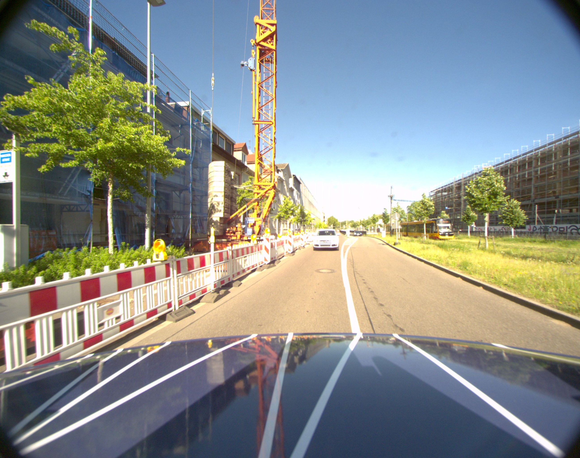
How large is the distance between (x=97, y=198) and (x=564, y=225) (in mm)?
61500

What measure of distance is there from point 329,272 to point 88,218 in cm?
1046

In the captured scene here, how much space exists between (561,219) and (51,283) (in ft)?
229

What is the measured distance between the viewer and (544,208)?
5234 centimetres

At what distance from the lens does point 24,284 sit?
176 inches

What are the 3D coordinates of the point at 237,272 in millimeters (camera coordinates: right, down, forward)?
(-1653, 1275, 6244)

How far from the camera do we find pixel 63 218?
790 centimetres

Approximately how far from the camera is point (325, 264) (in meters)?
10.0

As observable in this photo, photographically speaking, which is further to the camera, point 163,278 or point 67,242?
point 67,242

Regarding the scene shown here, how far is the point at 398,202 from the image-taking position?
3323cm

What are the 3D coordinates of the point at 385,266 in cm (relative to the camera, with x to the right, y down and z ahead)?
(428, 159, 921)

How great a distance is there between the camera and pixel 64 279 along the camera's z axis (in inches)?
191

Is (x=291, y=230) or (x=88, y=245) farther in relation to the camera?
(x=291, y=230)

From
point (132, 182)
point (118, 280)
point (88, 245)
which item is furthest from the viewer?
point (88, 245)

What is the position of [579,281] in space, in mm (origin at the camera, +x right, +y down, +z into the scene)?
(8178, 1429, 5783)

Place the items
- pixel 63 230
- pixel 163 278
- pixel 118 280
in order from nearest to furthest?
pixel 163 278 < pixel 118 280 < pixel 63 230

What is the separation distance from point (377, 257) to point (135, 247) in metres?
12.3

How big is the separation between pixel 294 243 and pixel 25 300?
1277cm

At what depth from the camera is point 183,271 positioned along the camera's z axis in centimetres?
406

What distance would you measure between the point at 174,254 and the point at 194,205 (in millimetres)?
8150

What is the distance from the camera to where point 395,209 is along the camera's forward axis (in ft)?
110

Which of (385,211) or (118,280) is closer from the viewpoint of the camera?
(118,280)

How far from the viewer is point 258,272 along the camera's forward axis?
7875mm
